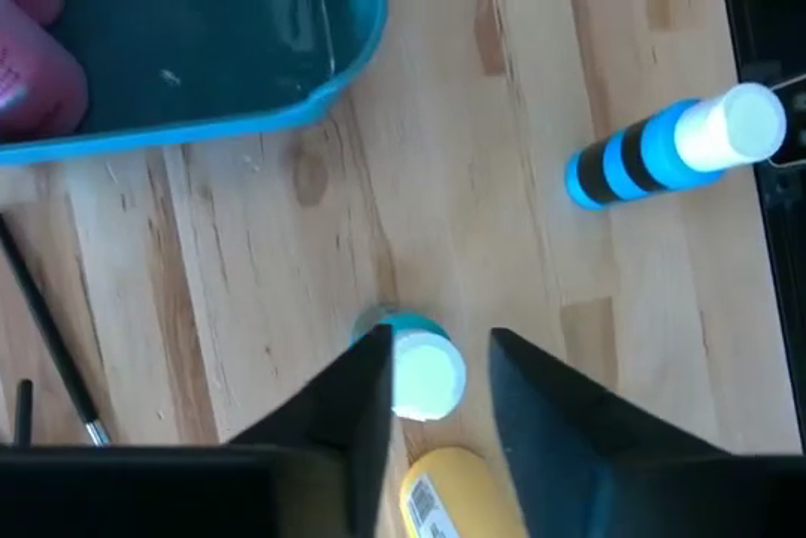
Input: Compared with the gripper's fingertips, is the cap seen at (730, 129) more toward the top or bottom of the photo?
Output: The cap seen at (730, 129) is nearer the top of the photo than the gripper's fingertips.
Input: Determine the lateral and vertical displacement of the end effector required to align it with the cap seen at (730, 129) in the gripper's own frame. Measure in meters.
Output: In the tool frame, pointing the fingers straight at the cap seen at (730, 129) calls for a shift of 0.102 meters right and 0.046 meters up.
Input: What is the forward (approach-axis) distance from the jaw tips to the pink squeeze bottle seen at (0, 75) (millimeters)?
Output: Approximately 81 millimeters.
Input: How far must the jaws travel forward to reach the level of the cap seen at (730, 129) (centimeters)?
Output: Still 7.3 centimeters.
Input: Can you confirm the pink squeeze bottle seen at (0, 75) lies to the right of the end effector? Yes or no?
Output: no
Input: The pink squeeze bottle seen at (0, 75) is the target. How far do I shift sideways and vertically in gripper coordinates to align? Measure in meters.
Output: It's 0.148 meters left and 0.063 meters up in the gripper's frame.
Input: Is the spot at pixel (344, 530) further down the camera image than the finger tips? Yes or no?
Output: Yes.
